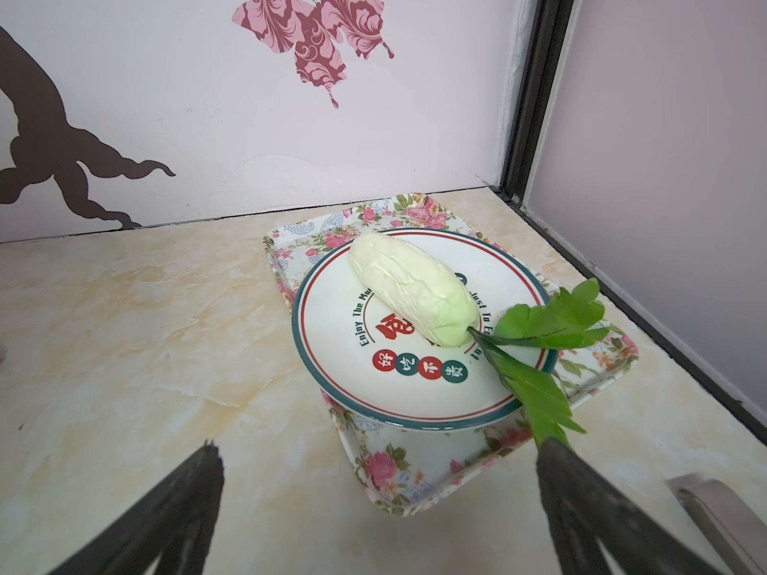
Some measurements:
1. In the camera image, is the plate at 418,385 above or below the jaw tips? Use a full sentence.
The plate at 418,385 appears above the jaw tips in the camera image.
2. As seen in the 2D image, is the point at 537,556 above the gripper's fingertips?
No.
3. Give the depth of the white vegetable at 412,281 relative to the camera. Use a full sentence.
Relative to the camera, the white vegetable at 412,281 sits at a depth of 25.0 centimeters.
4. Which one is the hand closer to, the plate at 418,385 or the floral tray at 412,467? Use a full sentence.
Considering the plate at 418,385 and the floral tray at 412,467, the one nearest the gripper tips turns out to be the floral tray.
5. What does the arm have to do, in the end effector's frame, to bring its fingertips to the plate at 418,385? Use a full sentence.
Measured from the fingertips in gripper coordinates, the plate at 418,385 lies 2.6 centimeters right, 7.7 centimeters down and 10.9 centimeters forward.
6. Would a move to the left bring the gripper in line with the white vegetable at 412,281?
no
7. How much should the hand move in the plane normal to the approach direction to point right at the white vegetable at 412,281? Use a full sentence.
The sideways and vertical offset from the gripper's axis to the white vegetable at 412,281 is 2.3 centimeters right and 2.6 centimeters down.
